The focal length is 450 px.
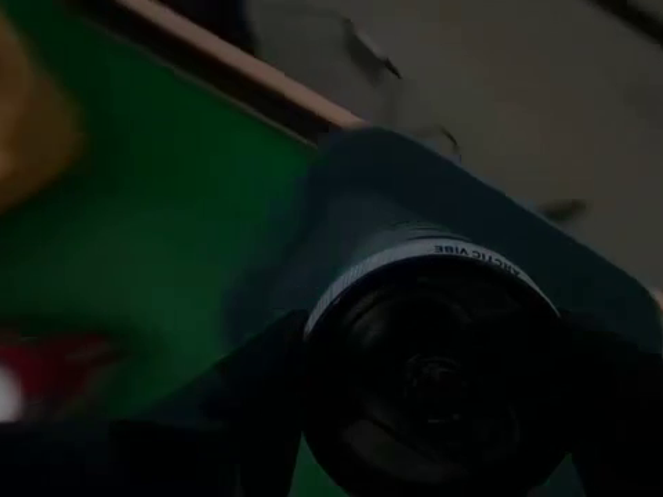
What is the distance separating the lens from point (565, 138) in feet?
4.09

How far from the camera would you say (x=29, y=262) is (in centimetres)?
40.0

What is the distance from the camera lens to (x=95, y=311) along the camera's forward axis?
399mm

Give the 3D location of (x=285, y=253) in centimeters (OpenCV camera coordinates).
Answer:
(-3.1, 0.3, 31.2)

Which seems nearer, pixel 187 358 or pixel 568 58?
pixel 187 358

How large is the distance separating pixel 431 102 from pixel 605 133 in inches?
21.06

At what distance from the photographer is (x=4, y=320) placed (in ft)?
1.30

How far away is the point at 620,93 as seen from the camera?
1266mm

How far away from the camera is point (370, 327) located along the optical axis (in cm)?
8.7

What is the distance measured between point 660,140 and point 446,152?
2.218 ft

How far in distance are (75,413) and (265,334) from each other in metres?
0.31

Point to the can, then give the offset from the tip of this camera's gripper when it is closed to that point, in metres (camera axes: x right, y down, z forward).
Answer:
[435,362], offset (-0.001, 0.003, -0.022)

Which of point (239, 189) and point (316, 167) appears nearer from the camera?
point (316, 167)

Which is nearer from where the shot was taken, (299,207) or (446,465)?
(446,465)

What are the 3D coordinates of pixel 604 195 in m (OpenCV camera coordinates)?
(0.796, -0.156, 1.239)

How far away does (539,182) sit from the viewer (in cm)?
123.3

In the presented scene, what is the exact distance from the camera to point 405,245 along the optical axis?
9.0cm
